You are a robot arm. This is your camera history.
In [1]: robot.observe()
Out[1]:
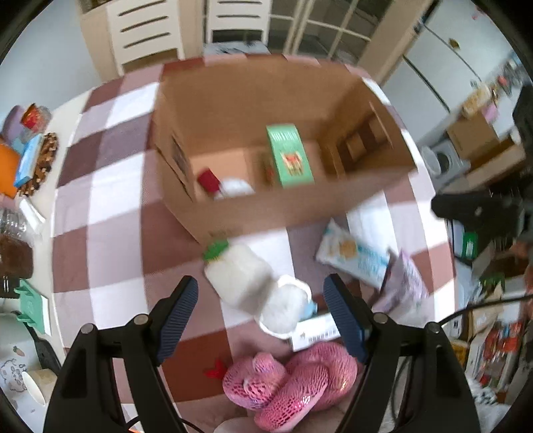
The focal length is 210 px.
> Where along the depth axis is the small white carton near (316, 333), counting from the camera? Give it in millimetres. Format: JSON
{"answer_mm": 233}
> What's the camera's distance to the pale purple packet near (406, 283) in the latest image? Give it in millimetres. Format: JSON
{"answer_mm": 254}
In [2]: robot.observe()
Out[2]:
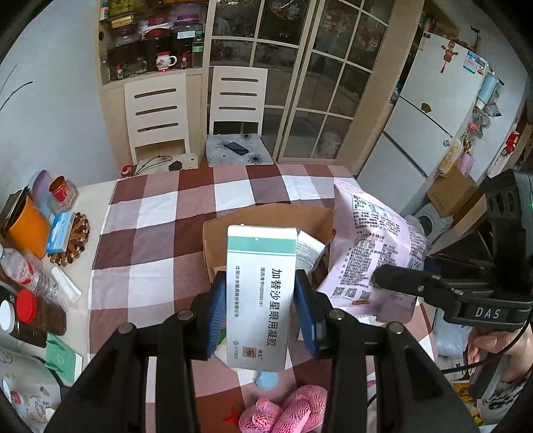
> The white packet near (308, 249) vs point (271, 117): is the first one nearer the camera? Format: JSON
{"answer": true}
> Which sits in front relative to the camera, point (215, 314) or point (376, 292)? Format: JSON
{"answer": "point (215, 314)"}
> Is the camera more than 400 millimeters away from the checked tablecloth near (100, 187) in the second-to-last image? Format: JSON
{"answer": false}
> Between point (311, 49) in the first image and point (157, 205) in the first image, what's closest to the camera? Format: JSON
{"answer": "point (157, 205) in the first image"}
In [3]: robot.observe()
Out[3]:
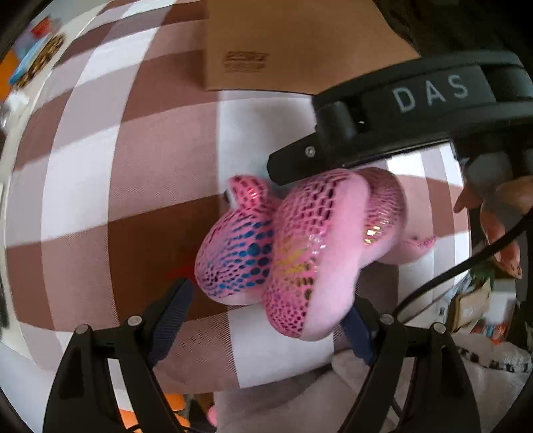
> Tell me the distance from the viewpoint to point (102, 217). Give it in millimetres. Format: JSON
{"answer_mm": 150}
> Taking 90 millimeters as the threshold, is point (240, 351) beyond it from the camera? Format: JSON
{"answer": true}
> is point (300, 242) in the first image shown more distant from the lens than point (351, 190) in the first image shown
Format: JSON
{"answer": true}
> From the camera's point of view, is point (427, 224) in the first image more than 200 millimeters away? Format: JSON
{"answer": true}
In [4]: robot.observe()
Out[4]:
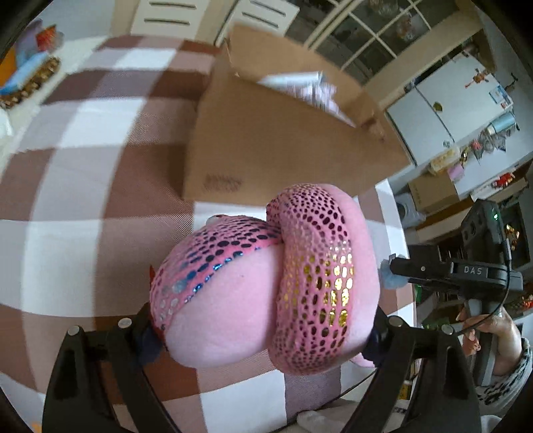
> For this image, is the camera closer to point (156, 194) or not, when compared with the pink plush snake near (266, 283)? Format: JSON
{"answer": false}
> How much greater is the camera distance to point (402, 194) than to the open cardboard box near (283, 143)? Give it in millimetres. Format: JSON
{"answer_mm": 1305}
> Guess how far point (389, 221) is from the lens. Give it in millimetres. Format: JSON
{"answer_mm": 450}
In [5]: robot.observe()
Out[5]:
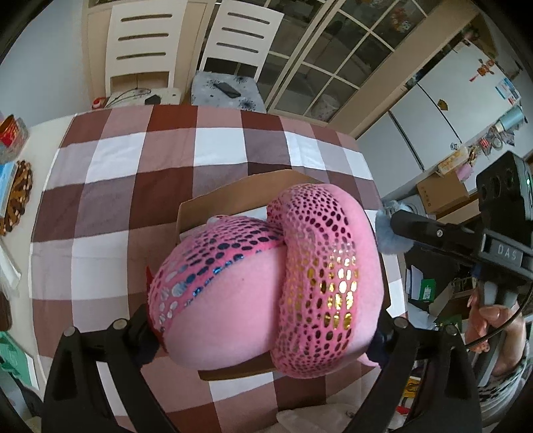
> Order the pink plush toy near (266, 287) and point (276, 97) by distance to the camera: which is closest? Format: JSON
{"answer": "pink plush toy near (266, 287)"}
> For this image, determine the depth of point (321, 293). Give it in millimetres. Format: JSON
{"answer_mm": 61}
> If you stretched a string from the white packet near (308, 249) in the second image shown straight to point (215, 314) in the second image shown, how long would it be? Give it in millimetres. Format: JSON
{"answer_mm": 297}
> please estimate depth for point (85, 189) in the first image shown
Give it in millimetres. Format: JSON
{"answer_mm": 262}
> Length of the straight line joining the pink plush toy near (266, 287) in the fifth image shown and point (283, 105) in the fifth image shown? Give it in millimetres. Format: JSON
{"answer_mm": 1839}
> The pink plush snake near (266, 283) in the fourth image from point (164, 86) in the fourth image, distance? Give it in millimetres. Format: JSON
{"answer_mm": 365}
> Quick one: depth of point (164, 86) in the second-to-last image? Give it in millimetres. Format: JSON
{"answer_mm": 269}
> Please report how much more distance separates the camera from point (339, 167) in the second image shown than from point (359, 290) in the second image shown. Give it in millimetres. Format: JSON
{"answer_mm": 611}
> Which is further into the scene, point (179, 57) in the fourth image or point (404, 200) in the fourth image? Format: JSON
{"answer": "point (404, 200) in the fourth image"}
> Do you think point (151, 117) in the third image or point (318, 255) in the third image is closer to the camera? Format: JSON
{"answer": "point (318, 255) in the third image"}
